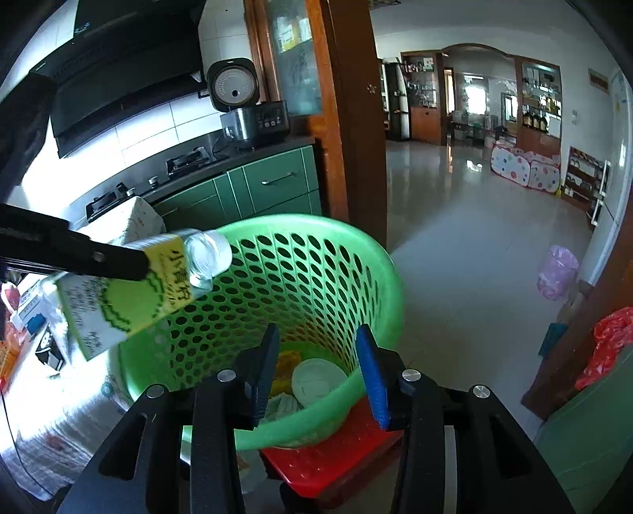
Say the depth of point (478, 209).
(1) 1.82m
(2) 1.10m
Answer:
(1) 1.82m
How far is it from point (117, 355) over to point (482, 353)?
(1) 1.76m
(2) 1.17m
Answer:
(2) 1.17m
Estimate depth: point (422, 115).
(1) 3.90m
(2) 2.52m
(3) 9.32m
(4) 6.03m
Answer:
(1) 3.90m
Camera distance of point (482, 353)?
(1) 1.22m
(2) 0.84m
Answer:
(2) 0.84m
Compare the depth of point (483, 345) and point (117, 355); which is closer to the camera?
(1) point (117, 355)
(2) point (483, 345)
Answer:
(1) point (117, 355)
